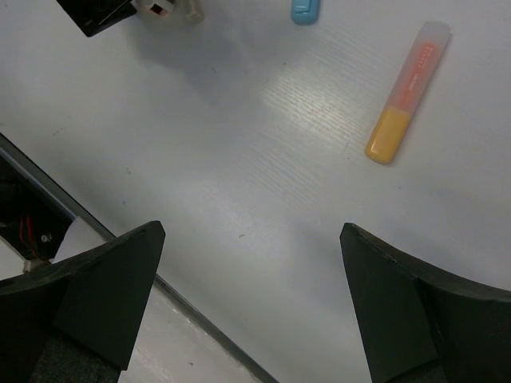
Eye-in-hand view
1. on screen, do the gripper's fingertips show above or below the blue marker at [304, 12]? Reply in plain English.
The gripper's fingertips appear below the blue marker at [304, 12] in the image.
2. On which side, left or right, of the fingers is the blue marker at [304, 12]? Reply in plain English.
Relative to the gripper, the blue marker at [304, 12] is on the right.
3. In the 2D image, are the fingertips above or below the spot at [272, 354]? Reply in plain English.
The fingertips appear above the spot at [272, 354] in the 2D image.
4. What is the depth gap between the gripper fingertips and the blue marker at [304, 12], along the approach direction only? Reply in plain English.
For the fingertips to be even with the blue marker at [304, 12], the arm must advance 8.6 inches.
